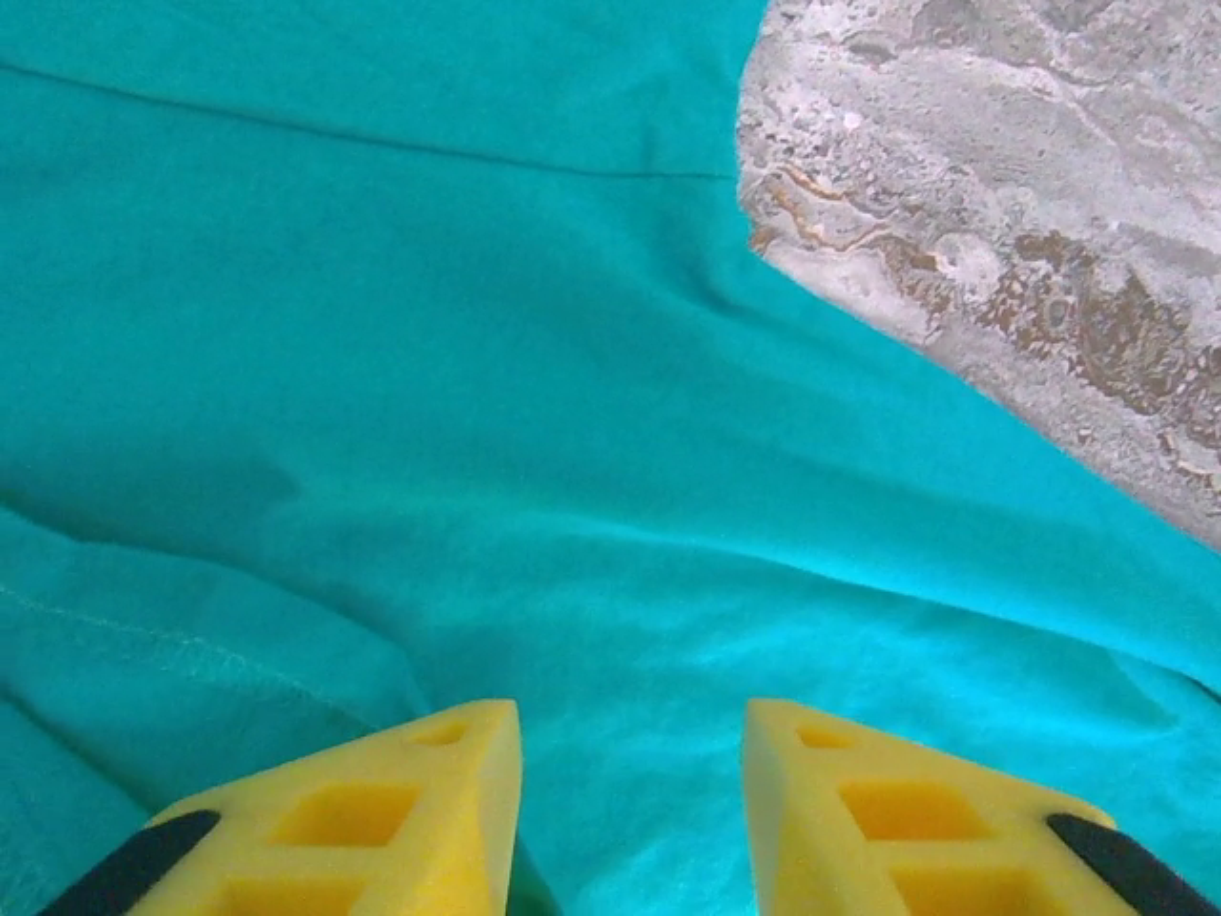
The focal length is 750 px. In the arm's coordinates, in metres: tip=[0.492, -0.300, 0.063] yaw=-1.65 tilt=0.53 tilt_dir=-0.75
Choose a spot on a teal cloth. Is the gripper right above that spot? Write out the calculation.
Teal cloth: pixel (416, 399)
Going straight down, the gripper lands at: (556, 657)
Offset right in the image ≈ -0.023 m
Offset up in the image ≈ 0.043 m
Image right, in the arm's axes = (cos(yaw), sin(yaw)) = (cos(-1.65), sin(-1.65)) = (-0.079, -0.997)
Image up, in the arm's axes = (-sin(yaw), cos(yaw)) = (0.997, -0.079)
Move = offset right × image right + offset up × image up = -0.023 × (-0.079, -0.997) + 0.043 × (0.997, -0.079) = (0.045, 0.020) m
New position = tip + move = (0.492, -0.300) + (0.045, 0.020) = (0.537, -0.280) m
Distance to move = √(0.045² + 0.020²) = 0.049 m
Lined up (within 0.02 m)? 0.049 ≥ 0.02, so no
